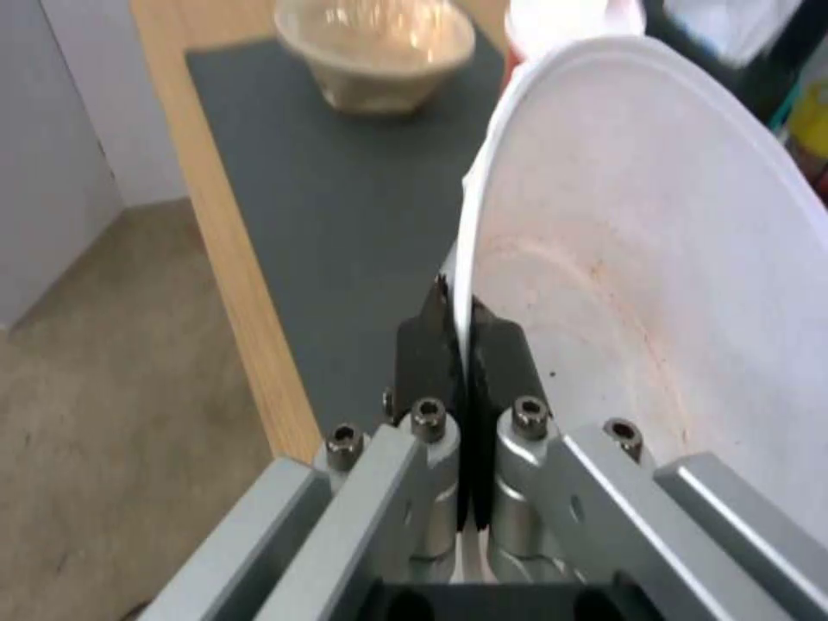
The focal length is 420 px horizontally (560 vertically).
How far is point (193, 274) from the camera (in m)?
1.169
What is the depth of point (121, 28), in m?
0.976
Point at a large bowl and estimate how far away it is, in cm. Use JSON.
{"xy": [337, 33], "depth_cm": 47.7}
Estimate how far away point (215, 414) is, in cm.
100.7
